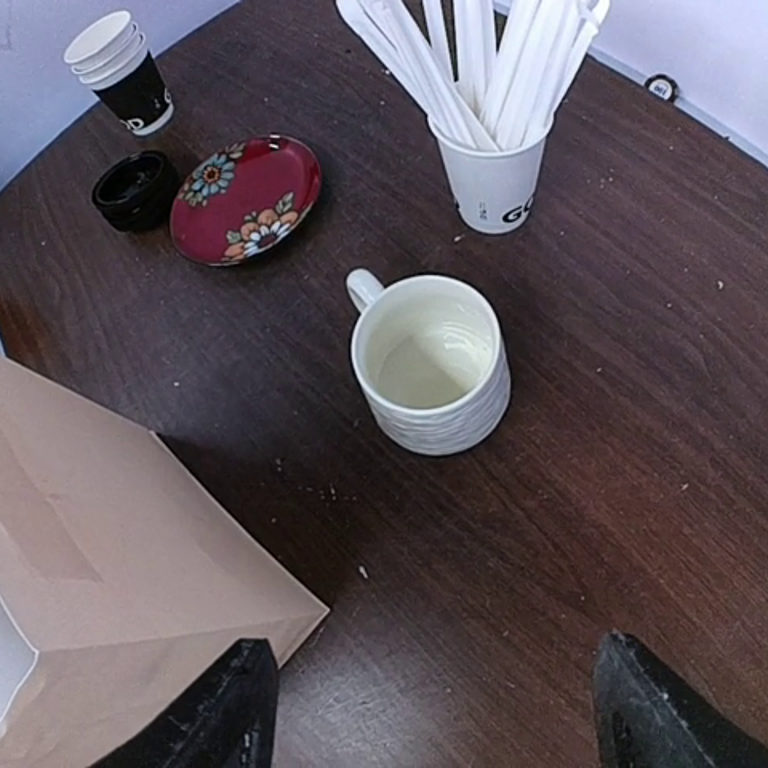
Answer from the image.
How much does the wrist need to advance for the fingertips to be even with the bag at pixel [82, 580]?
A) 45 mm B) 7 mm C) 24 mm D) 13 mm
A) 45 mm
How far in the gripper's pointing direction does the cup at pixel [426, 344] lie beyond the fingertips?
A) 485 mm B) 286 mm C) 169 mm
B) 286 mm
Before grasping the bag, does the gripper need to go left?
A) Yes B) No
A) Yes
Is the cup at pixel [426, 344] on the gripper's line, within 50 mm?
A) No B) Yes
B) Yes
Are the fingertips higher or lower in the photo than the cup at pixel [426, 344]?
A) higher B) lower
B) lower
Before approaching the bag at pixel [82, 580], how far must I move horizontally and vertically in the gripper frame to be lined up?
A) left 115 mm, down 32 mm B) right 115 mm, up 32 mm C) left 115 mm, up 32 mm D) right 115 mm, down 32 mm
A) left 115 mm, down 32 mm
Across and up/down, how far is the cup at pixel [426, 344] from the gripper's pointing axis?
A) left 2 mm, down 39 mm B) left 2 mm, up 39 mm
A) left 2 mm, down 39 mm
